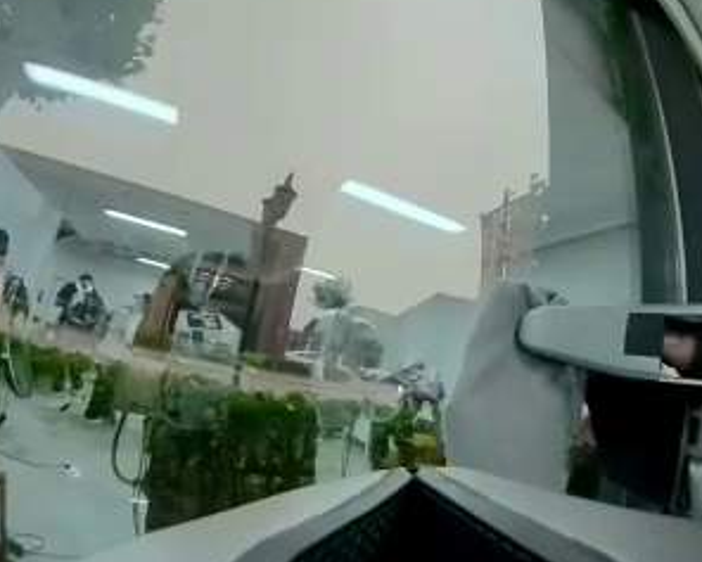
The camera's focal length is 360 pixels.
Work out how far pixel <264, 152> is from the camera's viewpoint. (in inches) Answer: 19.8 in
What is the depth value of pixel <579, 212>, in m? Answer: 0.754 m
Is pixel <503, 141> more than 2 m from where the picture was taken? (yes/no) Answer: no
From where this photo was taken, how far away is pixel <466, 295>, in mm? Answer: 610 mm
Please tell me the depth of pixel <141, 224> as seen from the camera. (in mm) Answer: 425 mm
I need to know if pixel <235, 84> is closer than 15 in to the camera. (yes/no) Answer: no
